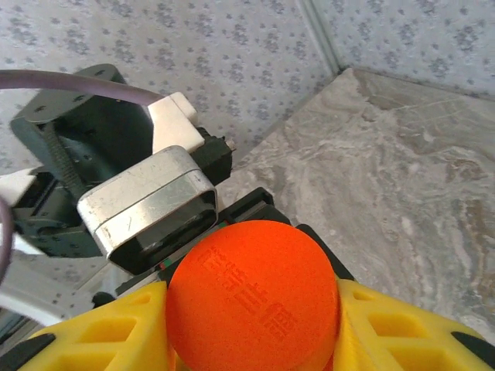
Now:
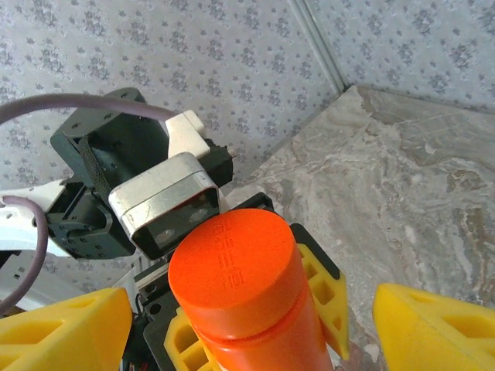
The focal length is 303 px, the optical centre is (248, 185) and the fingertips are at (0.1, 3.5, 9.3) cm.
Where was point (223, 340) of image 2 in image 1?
out of view
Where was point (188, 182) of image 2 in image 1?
[179, 185]
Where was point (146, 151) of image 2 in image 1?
[126, 141]
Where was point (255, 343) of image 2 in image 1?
out of view
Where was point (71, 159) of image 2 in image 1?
[36, 148]
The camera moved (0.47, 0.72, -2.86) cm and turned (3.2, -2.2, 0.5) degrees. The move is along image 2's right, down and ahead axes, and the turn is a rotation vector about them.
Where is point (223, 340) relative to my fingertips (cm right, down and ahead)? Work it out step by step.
Same point in image 1: out of view, so can't triangulate
Estimated depth ≈ 9.9 cm
Right of the camera = (x - centre x) · depth / focal length = (223 - 248) · 9.9 / 303 = -0.8 cm
Down from the camera = (y - centre y) · depth / focal length = (340 - 185) · 9.9 / 303 = 5.1 cm
From the fingertips = (right, down, depth) - fingertips = (-0.8, 5.1, 9.9) - (0.1, 3.5, 9.3) = (-0.9, 1.6, 0.6) cm
Between the fingers? maybe
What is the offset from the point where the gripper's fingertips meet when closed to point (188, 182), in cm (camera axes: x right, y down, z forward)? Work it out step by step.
Same point in image 1: (179, 185)
Lens distortion: small
Without the rotation = (179, 185) rotated by (-3.2, 2.2, -0.5) degrees = (191, 202)
Disparity in y = 202 - 182 = 20 px
Pixels from centre = 202 - 185 = 17 px
Depth = (focal length · move down - pixels from centre · move ahead) / disparity = (303 · 0.72 - 17 · (-2.86)) / 20 = (218.16 - (-48.62)) / 20 = 266.78 / 20 = 13.3 cm
Right of the camera = (x - centre x) · depth / focal length = (188 - 248) · 13.3 / 303 = -2.6 cm
Down from the camera = (y - centre y) · depth / focal length = (182 - 185) · 13.3 / 303 = -0.1 cm
From the fingertips = (right, down, depth) - fingertips = (-2.6, -0.1, 13.3) - (0.1, 3.5, 9.3) = (-2.7, -3.6, 4.0) cm
Between the fingers? no
